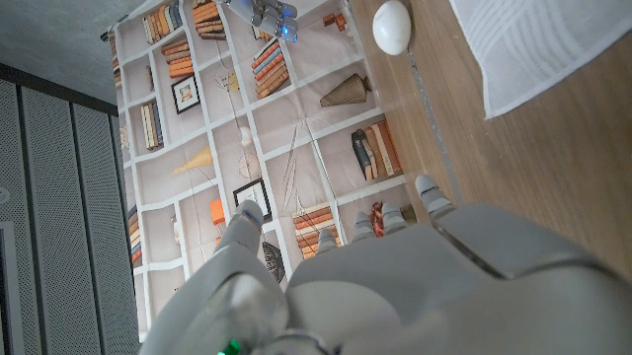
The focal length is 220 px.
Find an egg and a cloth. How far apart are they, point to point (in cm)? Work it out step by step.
Egg: pixel (391, 20), depth ~ 26.3 cm
Cloth: pixel (534, 38), depth ~ 12.1 cm
Offset in the image plane ~ 11.0 cm
Depth offset = 26.3 - 12.1 = 14.2 cm
Straight-line distance = sqrt(offset in the image plane**2 + depth offset**2) = sqrt(11.0**2 + 14.2**2) = 18.0 cm
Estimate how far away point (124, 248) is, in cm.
129.1
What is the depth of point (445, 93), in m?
0.238
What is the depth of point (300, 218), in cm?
57.3
